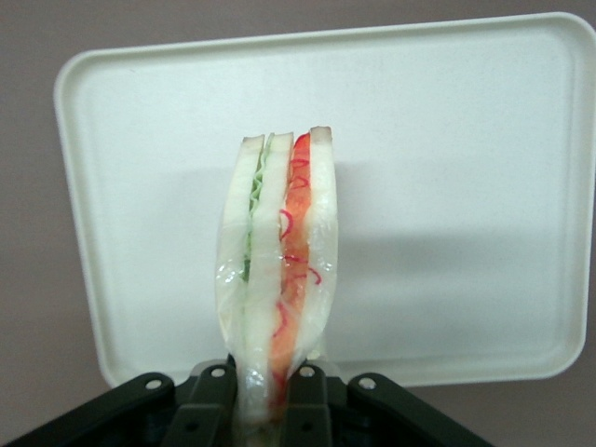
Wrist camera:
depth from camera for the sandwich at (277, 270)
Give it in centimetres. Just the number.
13.6
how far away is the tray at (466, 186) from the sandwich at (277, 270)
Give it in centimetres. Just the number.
19.4
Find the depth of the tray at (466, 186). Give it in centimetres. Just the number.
27.0
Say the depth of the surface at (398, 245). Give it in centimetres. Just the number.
27.7
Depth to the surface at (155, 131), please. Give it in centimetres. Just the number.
26.7
